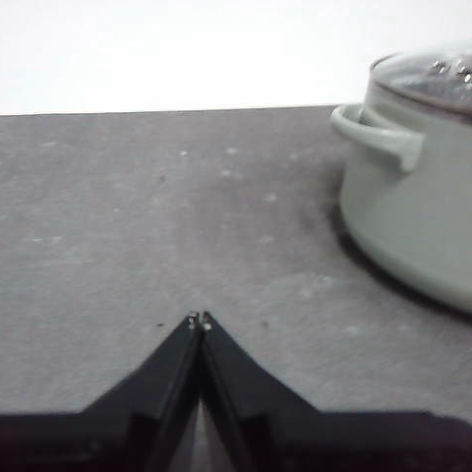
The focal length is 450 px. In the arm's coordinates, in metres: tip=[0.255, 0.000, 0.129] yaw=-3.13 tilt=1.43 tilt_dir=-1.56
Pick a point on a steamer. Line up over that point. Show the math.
Steamer: at (428, 207)
Where the gripper would land: below the picture
Offset right in the picture: about 0.145 m
Offset up in the picture: about 0.152 m
Picture right, in the arm's axes = (cos(yaw), sin(yaw)) = (cos(-3.13), sin(-3.13)) = (-1.000, -0.012)
Picture up, in the arm's axes = (-sin(yaw), cos(yaw)) = (0.012, -1.000)
Move = offset right * picture right + offset up * picture up = 0.145 * (-1.000, -0.012) + 0.152 * (0.012, -1.000) = (-0.143, -0.154) m
New position = tip + move = (0.255, 0.000) + (-0.143, -0.154) = (0.112, -0.154) m
Distance to move = sqrt((-0.143)^2 + (-0.154)^2) = 0.210 m
Lined up to begin with (within 0.02 m)? 0.210 >= 0.02, so no
